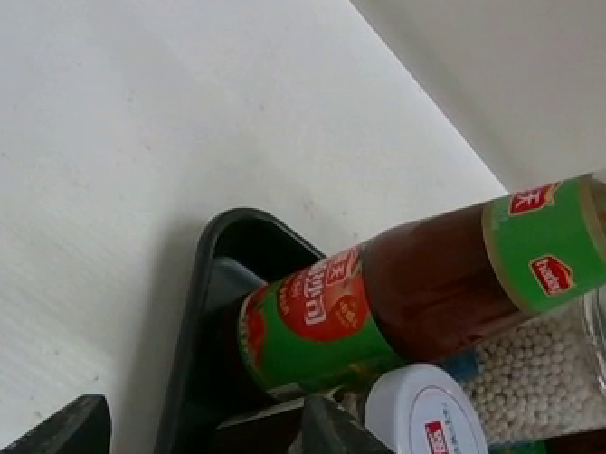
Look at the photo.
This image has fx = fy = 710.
Do you know how far the fingertips are from the dark tray seen at (248,250)? -> 7.5 inches
In the direction the gripper is pointing, how far off is the short white-lidded jar seen at (597,364)? -> 2.7 inches
Do I correct left or right to get aligned with the short white-lidded jar seen at (597,364)? -> right
